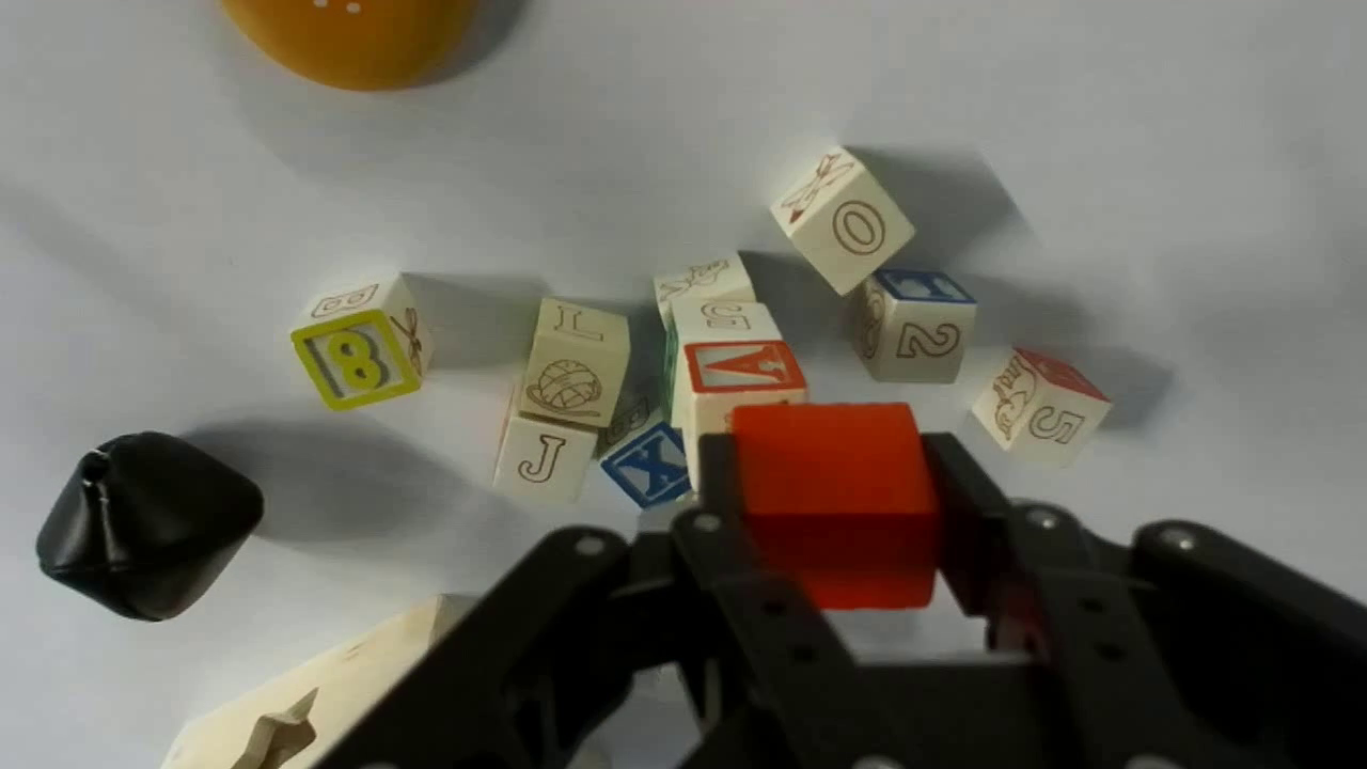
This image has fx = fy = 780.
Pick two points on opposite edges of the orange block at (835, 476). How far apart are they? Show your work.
Physical span ≈ 4.3 cm
Opposite edges: (834, 403), (838, 609)
Span in pixels = √((838 - 834)² + (609 - 403)²) = 206 px
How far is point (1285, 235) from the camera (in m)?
0.297
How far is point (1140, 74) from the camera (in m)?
0.260
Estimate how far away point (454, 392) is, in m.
0.292
